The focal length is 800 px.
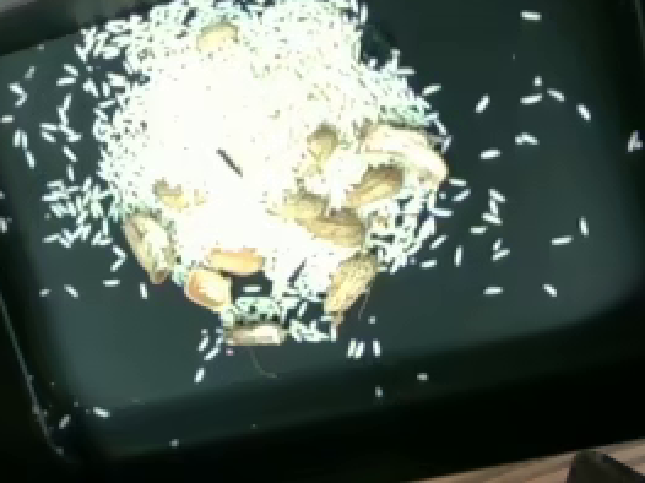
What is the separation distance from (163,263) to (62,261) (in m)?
0.039

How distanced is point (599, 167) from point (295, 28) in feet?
0.375

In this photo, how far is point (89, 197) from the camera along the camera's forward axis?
0.286 m

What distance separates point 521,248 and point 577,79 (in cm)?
6.1

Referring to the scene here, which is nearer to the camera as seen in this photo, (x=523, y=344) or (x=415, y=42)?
(x=415, y=42)

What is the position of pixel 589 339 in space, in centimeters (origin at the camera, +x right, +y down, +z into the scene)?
(9.3, 3.5, 30.8)

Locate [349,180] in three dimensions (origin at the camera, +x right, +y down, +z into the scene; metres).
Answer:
(0.008, -0.022, 0.284)

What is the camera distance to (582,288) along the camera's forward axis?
303 mm

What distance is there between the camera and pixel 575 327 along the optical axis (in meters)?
0.307

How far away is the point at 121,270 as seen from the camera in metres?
0.294

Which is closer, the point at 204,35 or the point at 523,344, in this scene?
the point at 204,35

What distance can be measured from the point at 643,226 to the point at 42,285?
0.217 m

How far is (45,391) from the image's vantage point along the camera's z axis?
0.307 metres

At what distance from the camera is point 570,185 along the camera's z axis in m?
0.293

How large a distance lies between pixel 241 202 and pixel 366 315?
0.063m

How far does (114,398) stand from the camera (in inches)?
12.13

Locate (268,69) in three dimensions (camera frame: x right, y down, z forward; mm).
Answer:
(-19, -59, 274)

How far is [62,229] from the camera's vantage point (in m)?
0.289

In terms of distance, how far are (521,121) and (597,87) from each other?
27mm

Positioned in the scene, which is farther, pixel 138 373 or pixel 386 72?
pixel 138 373

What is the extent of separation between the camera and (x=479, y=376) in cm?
31.1
